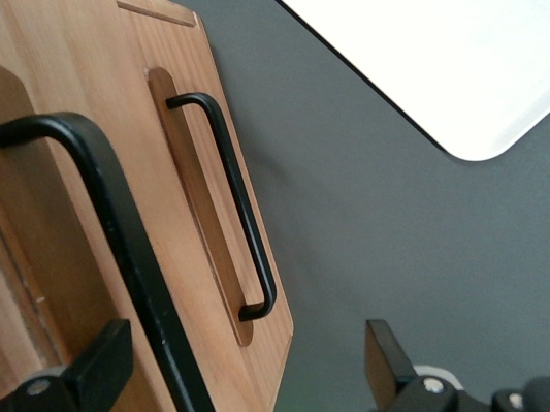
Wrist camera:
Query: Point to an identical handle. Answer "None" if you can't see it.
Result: (245, 206)
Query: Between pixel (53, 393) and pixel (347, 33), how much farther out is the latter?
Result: around 24.6 cm
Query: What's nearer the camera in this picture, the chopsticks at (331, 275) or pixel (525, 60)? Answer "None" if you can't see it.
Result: None
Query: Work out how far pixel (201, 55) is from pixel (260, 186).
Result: around 14.0 cm
